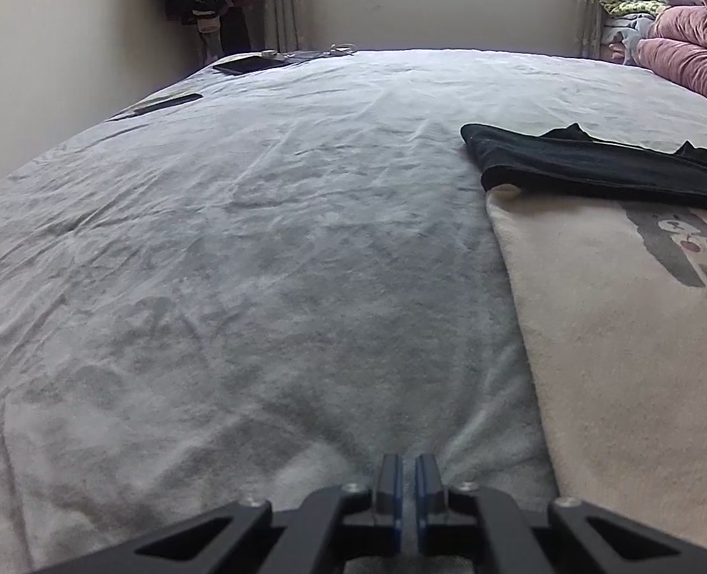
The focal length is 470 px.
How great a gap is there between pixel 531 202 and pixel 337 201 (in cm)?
14.2

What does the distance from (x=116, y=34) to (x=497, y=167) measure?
2.124m

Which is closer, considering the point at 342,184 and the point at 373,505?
the point at 373,505

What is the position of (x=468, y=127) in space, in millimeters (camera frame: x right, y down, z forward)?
(110, -162, 440)

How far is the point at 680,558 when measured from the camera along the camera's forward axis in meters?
0.052

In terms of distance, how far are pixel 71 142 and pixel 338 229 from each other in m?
0.820

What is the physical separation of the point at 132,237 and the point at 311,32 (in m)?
2.416

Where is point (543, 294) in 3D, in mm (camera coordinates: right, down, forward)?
(97, 2, 227)

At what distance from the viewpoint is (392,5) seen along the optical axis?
223.5 centimetres

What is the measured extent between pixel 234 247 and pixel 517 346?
194 millimetres

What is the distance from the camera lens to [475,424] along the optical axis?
0.169 metres

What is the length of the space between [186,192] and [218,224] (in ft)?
0.339

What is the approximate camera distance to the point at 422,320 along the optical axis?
223 mm

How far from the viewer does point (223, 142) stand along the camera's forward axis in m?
0.561

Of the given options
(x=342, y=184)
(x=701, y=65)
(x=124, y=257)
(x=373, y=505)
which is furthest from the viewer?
(x=701, y=65)

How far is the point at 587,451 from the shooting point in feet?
0.479

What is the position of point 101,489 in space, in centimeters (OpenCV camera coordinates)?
(-10.3, 7.5, 15.5)

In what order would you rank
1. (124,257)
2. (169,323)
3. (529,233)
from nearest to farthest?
(169,323), (529,233), (124,257)

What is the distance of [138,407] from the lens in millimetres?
192

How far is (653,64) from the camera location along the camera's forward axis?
1156mm

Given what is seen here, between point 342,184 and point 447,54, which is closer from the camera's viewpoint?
point 342,184

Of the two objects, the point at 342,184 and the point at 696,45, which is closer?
the point at 342,184

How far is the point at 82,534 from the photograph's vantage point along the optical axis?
13.7 centimetres
